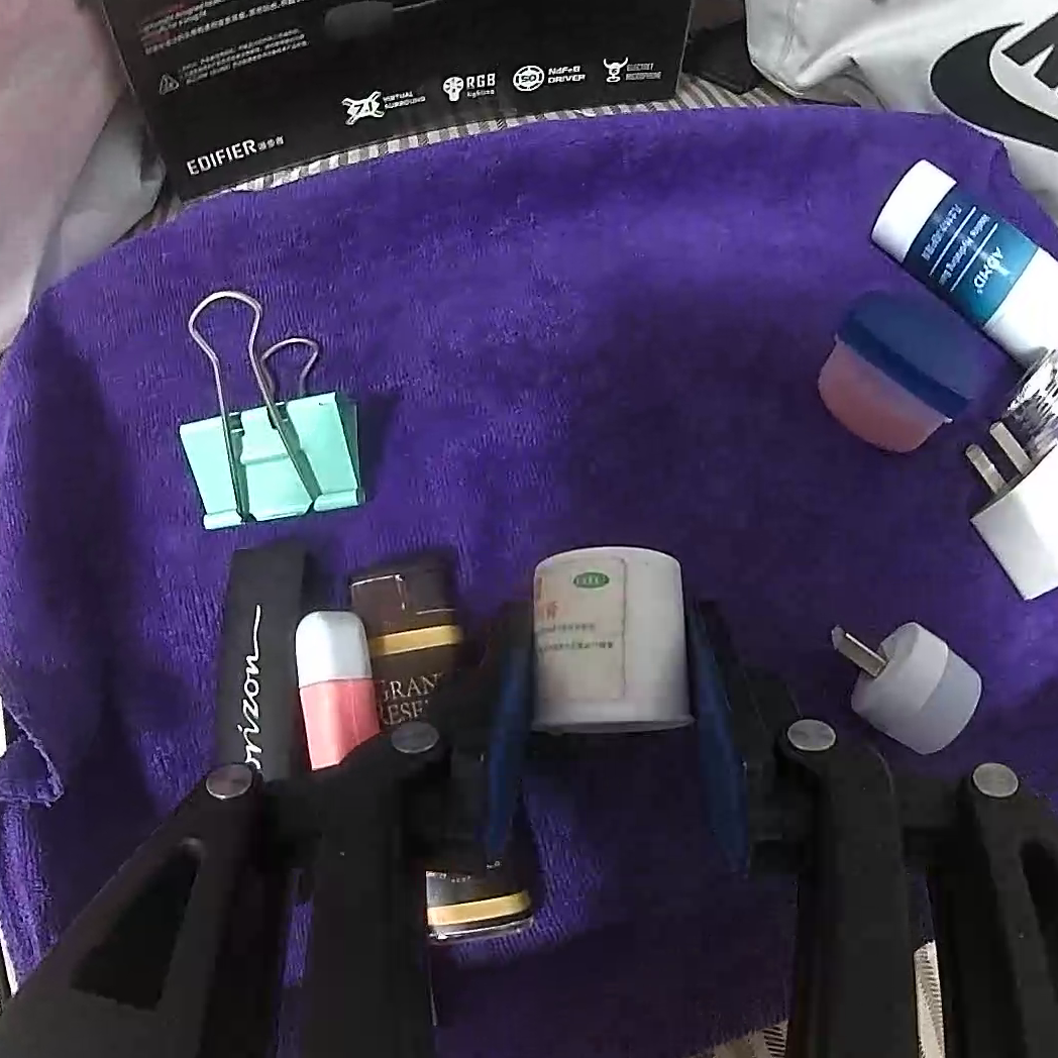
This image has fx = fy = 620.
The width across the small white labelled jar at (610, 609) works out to 0.026 m.
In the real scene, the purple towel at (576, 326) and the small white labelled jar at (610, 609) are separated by 0.087 m, point to point.
